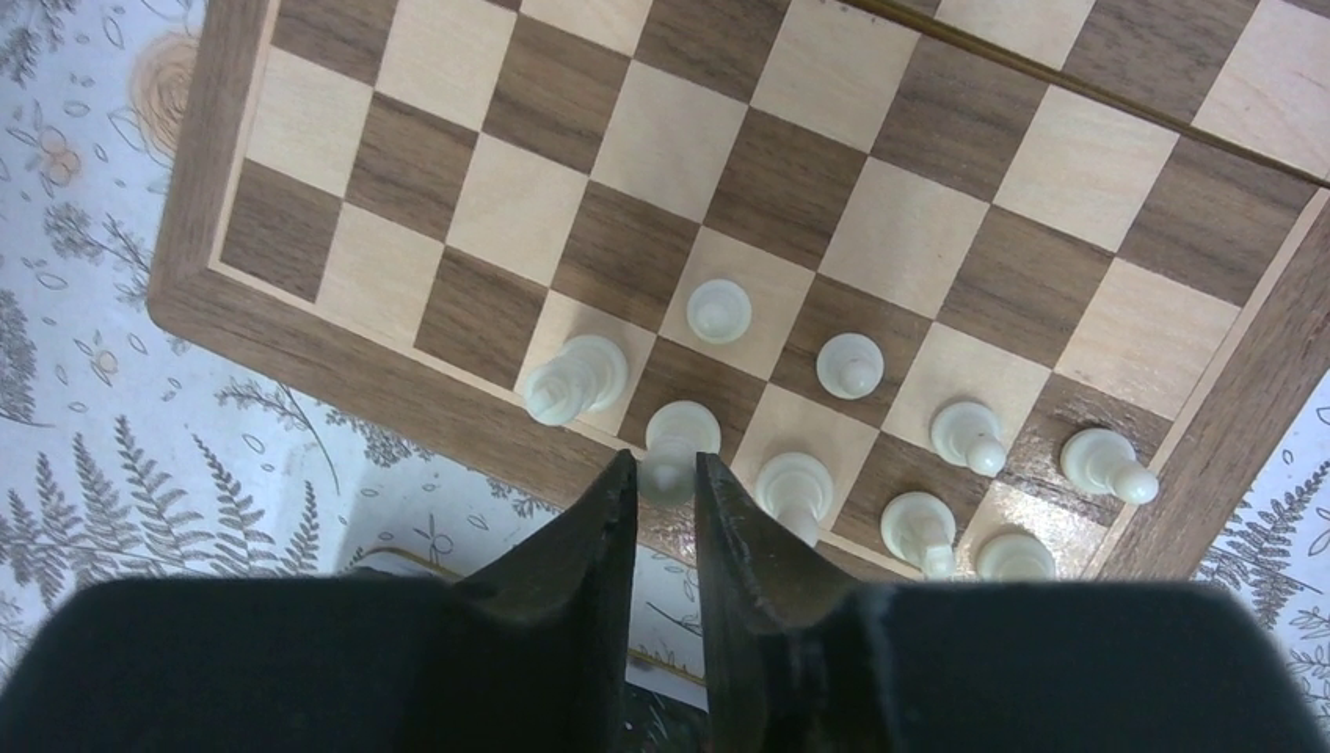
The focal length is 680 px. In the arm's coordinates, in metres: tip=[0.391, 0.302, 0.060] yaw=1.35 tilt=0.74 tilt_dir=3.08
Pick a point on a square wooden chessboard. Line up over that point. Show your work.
Square wooden chessboard: pixel (477, 171)
Going straight down, the gripper lands at: (676, 453)
Offset right in the picture ≈ -0.053 m
Offset up in the picture ≈ 0.068 m
Picture right, in the arm's axes = (cos(yaw), sin(yaw)) = (cos(1.35), sin(1.35)) = (0.219, 0.976)
Picture up, in the arm's axes = (-sin(yaw), cos(yaw)) = (-0.976, 0.219)
Move = offset right × picture right + offset up × picture up = -0.053 × (0.219, 0.976) + 0.068 × (-0.976, 0.219) = (-0.078, -0.037) m
Goal = tip + move = (0.391, 0.302) + (-0.078, -0.037) = (0.313, 0.265) m
Distance to move = √((-0.078)² + (-0.037)²) = 0.086 m
Lined up to begin with (within 0.02 m)? 0.086 ≥ 0.02, so no
